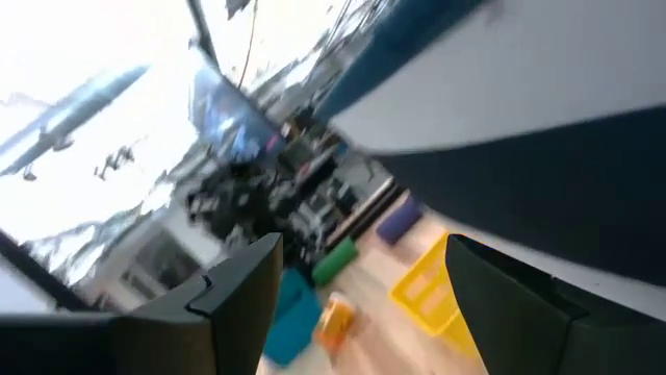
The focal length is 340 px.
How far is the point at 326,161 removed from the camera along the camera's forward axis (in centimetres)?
136.2

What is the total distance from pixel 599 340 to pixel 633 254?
0.09 meters

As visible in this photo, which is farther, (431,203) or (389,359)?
(389,359)

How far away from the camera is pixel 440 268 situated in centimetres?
39.4

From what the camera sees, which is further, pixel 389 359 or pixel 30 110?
pixel 30 110

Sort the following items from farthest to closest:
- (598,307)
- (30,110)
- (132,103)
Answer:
(132,103)
(30,110)
(598,307)

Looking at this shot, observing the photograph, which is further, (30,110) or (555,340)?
(30,110)

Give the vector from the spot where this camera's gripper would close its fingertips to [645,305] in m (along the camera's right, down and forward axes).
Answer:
(0.119, 0.030, 0.029)

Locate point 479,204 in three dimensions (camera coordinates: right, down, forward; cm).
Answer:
(7.3, 0.8, 16.9)

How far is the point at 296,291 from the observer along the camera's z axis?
0.69 m

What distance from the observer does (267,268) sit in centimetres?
8.8

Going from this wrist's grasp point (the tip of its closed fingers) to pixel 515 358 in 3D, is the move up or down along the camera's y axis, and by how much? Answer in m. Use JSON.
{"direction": "down", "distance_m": 0.018}

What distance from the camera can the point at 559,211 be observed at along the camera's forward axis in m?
0.12

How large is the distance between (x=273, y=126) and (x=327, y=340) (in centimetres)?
79.5

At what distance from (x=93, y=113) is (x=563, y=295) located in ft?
17.21

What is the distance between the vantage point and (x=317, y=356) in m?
0.51

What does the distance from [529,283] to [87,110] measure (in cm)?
526.7

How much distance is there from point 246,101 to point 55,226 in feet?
14.71

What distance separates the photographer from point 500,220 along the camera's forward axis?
0.550ft

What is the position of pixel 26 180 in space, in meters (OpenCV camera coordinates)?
(-3.750, -0.107, 4.081)

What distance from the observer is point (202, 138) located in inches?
64.85

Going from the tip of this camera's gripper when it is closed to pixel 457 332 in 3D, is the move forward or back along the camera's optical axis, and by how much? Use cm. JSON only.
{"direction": "forward", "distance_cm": 18.6}

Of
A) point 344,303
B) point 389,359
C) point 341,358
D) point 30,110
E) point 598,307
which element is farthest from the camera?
point 30,110

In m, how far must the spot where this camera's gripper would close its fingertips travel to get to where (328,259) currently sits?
0.62

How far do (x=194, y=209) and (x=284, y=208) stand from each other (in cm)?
15.1

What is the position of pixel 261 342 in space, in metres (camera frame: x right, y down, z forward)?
(-0.018, 0.039, 0.087)

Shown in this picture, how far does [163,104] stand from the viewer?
4.68 m
